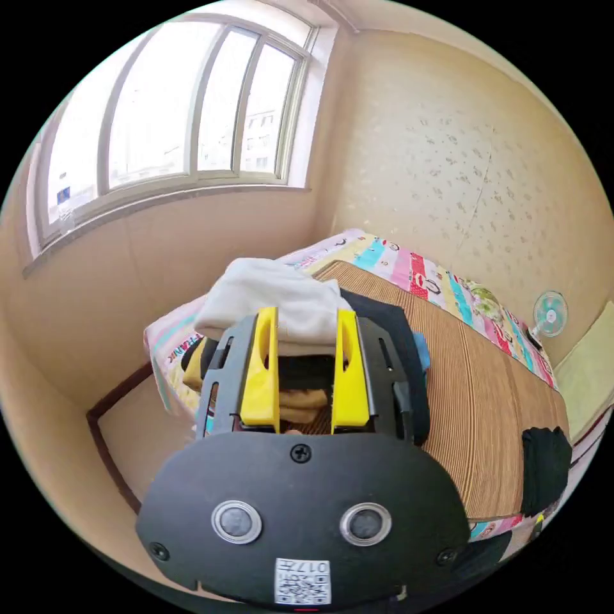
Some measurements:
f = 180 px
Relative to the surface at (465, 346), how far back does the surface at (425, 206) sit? 0.455 m
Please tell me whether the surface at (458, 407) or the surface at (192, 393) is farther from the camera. the surface at (458, 407)
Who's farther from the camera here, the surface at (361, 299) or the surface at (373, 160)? the surface at (373, 160)
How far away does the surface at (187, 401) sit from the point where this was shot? 0.320 m
